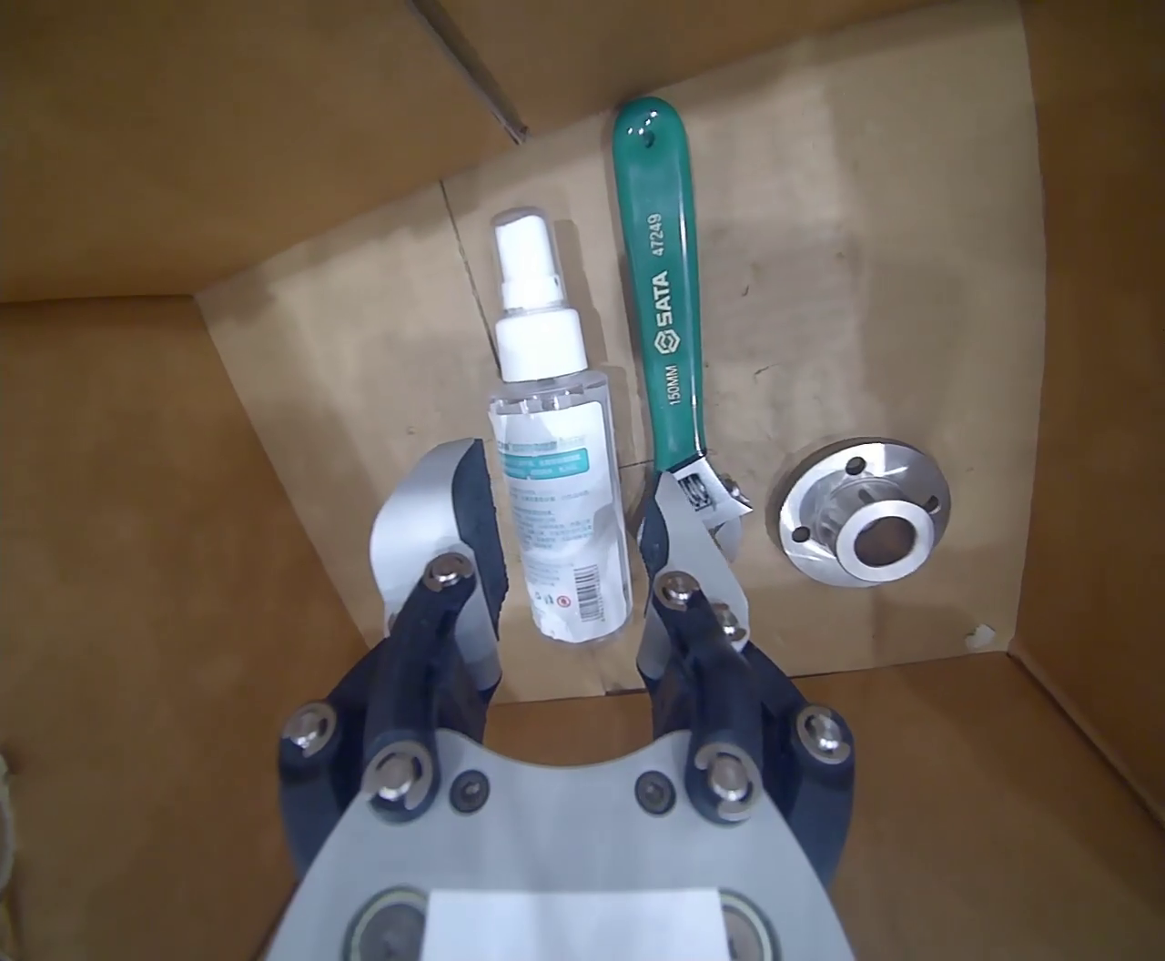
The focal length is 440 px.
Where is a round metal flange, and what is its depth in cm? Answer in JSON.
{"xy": [863, 515], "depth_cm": 13.2}
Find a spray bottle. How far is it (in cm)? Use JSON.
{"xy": [548, 409], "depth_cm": 12.2}
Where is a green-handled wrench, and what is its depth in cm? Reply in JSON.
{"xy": [653, 165], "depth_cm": 11.7}
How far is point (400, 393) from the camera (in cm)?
16.9
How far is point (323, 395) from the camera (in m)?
0.174
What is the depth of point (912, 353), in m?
0.131
